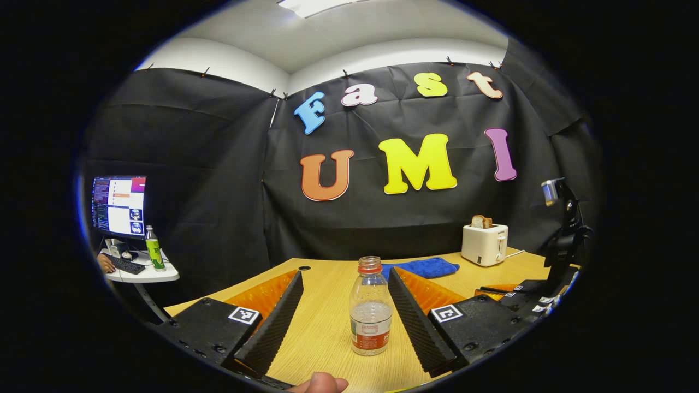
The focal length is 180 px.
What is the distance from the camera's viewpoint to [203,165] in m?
0.647

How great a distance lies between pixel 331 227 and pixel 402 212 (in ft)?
1.042

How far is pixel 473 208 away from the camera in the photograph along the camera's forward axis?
600 mm

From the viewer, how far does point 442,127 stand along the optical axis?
0.663 metres

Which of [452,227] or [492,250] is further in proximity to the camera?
[452,227]

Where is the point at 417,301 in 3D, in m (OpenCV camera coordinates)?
(0.042, 0.071, 0.085)

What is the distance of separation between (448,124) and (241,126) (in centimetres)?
117.5

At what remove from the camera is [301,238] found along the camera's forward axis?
2.716 ft

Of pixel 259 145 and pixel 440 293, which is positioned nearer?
pixel 440 293

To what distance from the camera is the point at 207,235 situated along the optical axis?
614 millimetres

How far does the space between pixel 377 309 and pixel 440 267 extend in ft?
1.361

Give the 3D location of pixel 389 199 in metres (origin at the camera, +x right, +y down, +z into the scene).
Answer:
(0.166, -0.005, 0.703)

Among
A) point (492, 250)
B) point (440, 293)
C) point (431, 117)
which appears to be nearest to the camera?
point (440, 293)

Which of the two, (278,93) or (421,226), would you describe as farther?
(278,93)

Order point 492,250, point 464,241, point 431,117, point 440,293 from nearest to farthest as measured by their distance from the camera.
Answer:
point 440,293, point 492,250, point 464,241, point 431,117

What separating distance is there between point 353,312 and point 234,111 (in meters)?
1.293

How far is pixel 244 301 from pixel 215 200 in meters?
0.850

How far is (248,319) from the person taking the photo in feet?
0.180

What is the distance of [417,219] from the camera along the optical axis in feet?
2.160

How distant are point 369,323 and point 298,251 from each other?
0.755 meters

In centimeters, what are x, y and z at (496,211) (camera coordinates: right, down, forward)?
(66.1, 5.5, 57.2)

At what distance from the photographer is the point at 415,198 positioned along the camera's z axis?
674 millimetres

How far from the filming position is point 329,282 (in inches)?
19.49
